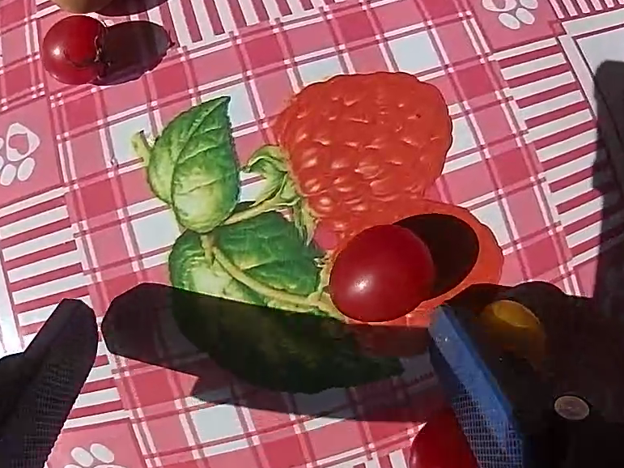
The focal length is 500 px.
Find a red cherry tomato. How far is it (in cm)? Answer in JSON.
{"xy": [384, 274], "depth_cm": 10.5}
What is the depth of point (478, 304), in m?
0.12
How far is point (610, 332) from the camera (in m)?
0.11
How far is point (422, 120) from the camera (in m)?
0.13
